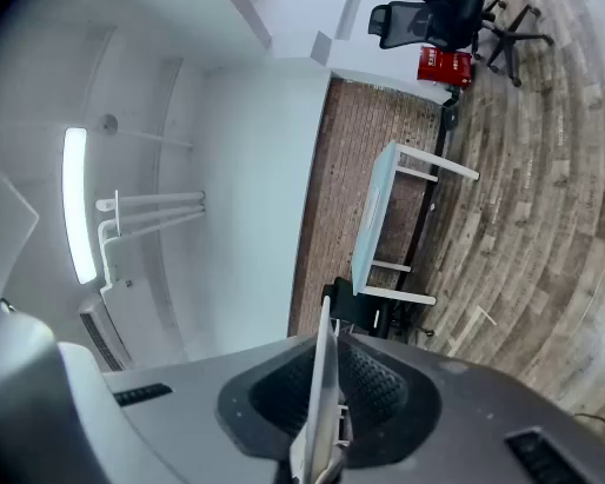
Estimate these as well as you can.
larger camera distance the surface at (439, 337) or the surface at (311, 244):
the surface at (311, 244)
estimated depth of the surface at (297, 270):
2.50 m
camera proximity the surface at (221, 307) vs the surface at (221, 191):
the surface at (221, 191)
